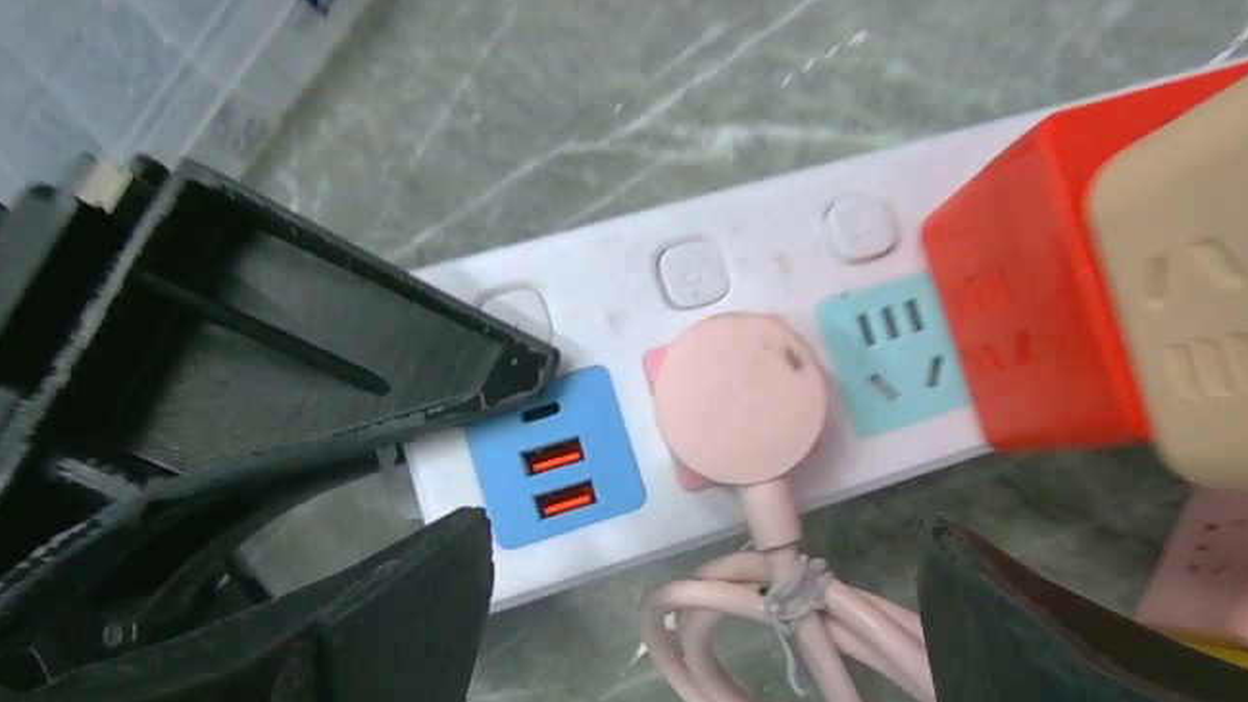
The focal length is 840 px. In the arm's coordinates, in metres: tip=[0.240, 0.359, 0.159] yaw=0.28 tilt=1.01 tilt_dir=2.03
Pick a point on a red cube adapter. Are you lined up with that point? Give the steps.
Red cube adapter: at (1002, 235)
Where the gripper would land if it went straight down: (741, 526)
Error right in the image ~ 0.054 m
Error up in the image ~ 0.054 m
Image right, in the arm's axes = (cos(yaw), sin(yaw)) = (cos(0.28), sin(0.28)) = (0.961, 0.276)
Image up, in the arm's axes = (-sin(yaw), cos(yaw)) = (-0.276, 0.961)
Move = error right * image right + error up * image up = 0.054 * (0.961, 0.276) + 0.054 * (-0.276, 0.961) = (0.037, 0.067) m
New position = tip + move = (0.240, 0.359) + (0.037, 0.067) = (0.277, 0.426) m
Distance to move = sqrt(0.037**2 + 0.067**2) = 0.077 m
Lined up (within 0.02 m)? 0.077 >= 0.02, so no
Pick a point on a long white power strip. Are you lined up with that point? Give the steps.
Long white power strip: at (793, 245)
Where the gripper would land if it went straight down: (741, 526)
Error right in the image ~ 0.009 m
Error up in the image ~ 0.065 m
Image right, in the arm's axes = (cos(yaw), sin(yaw)) = (cos(0.28), sin(0.28)) = (0.961, 0.276)
Image up, in the arm's axes = (-sin(yaw), cos(yaw)) = (-0.276, 0.961)
Move = error right * image right + error up * image up = 0.009 * (0.961, 0.276) + 0.065 * (-0.276, 0.961) = (-0.009, 0.065) m
New position = tip + move = (0.240, 0.359) + (-0.009, 0.065) = (0.231, 0.424) m
Distance to move = sqrt((-0.009)**2 + 0.065**2) = 0.066 m
Lined up (within 0.02 m)? 0.066 >= 0.02, so no
